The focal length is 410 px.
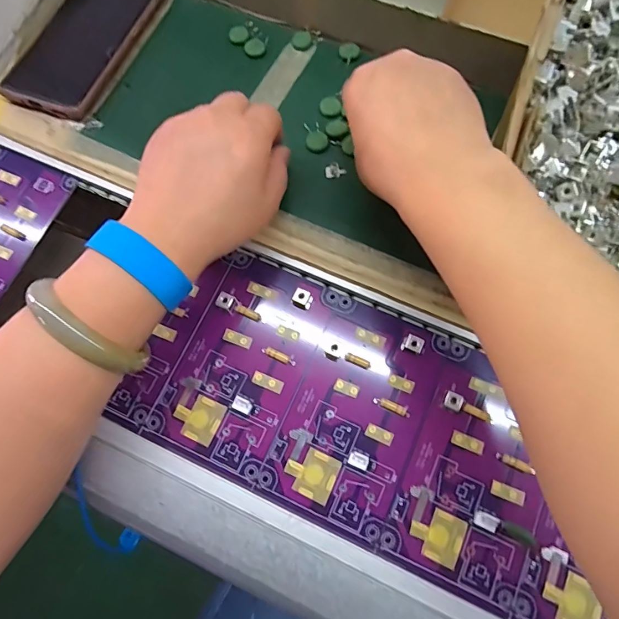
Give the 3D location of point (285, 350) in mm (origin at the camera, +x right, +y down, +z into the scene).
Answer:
(-17, 28, 288)

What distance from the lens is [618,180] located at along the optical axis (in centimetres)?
26.3

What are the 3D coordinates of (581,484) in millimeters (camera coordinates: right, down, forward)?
(98, 63, 147)

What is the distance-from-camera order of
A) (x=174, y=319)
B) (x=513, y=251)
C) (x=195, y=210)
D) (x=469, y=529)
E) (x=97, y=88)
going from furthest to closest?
(x=97, y=88), (x=174, y=319), (x=469, y=529), (x=195, y=210), (x=513, y=251)

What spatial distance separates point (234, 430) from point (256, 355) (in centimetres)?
5.1

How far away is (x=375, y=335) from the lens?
28.9cm

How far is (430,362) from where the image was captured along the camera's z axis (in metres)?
0.284

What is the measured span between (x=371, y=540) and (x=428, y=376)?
0.109 meters

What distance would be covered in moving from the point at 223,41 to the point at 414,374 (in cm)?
32.6

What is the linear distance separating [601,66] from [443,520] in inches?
11.40

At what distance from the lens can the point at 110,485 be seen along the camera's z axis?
25.7 centimetres

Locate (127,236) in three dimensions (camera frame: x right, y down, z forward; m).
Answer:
(-0.099, -0.040, 0.226)

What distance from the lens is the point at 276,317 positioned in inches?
11.65

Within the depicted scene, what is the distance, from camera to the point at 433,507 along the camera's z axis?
0.257 m

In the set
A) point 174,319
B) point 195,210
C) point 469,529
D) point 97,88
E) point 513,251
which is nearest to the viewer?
point 513,251

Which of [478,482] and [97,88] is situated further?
[97,88]

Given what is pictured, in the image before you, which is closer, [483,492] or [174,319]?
[483,492]

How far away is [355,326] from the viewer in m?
0.291

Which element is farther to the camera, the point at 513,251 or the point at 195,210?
the point at 195,210

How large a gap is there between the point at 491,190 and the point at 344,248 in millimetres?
127

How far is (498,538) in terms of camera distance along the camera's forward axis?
0.820 feet

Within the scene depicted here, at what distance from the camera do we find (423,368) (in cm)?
28.2

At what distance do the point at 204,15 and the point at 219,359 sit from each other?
1.033 feet
